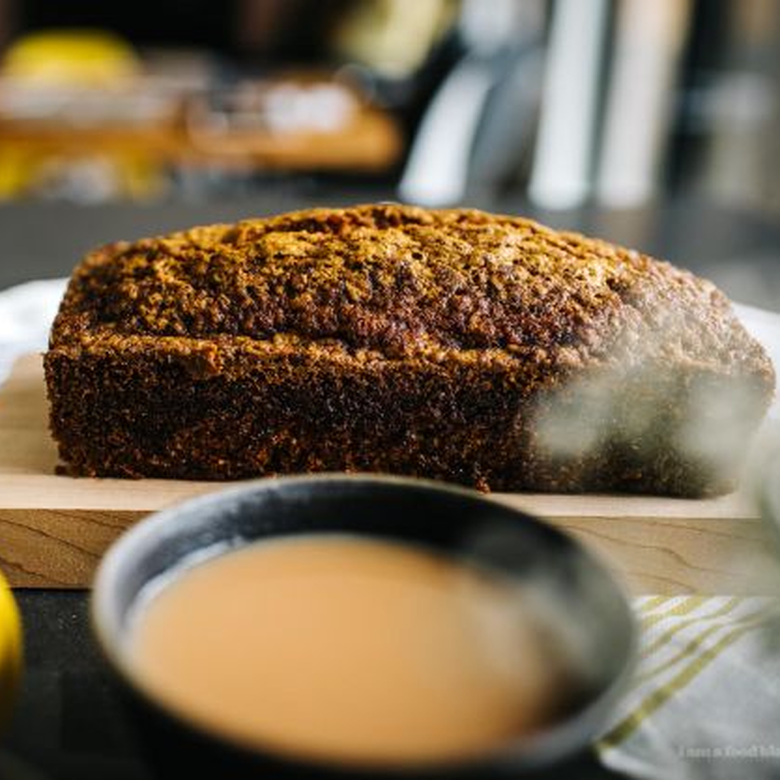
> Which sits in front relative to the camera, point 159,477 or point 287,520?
point 287,520
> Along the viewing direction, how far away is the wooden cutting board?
approximately 45.3 centimeters
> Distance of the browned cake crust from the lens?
approximately 46.1 centimeters
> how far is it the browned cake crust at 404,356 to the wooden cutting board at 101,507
approximately 9.7 centimeters
